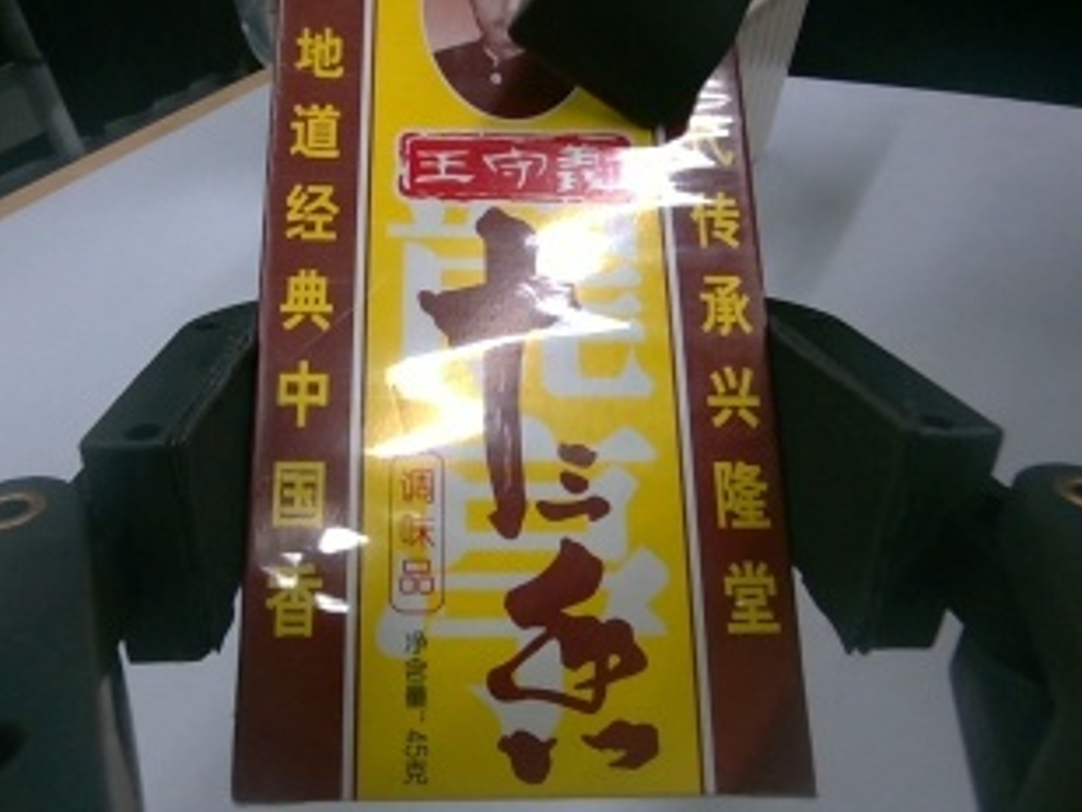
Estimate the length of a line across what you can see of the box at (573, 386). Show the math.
Actual span ~ 5.4 cm
Endpoints: (260, 386), (768, 386)
Span in the image = 768 - 260 = 508 px
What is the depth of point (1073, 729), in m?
0.049
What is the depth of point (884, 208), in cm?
34.2
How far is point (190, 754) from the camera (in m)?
0.183
